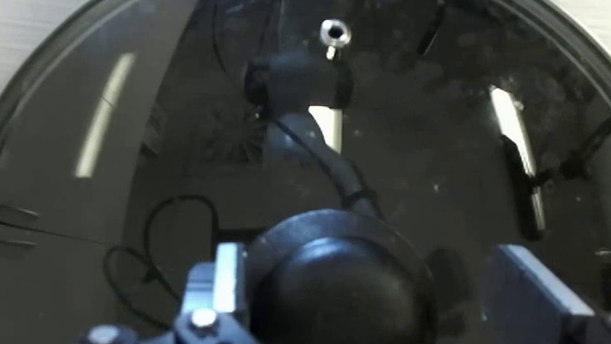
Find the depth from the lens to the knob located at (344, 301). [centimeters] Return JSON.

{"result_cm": 15.7}

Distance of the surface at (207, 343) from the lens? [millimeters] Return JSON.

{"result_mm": 109}

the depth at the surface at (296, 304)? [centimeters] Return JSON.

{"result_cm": 15.6}

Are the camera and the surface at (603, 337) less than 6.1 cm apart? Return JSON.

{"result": false}

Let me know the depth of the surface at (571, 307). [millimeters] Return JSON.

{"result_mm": 137}

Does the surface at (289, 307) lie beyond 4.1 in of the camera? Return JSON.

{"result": true}

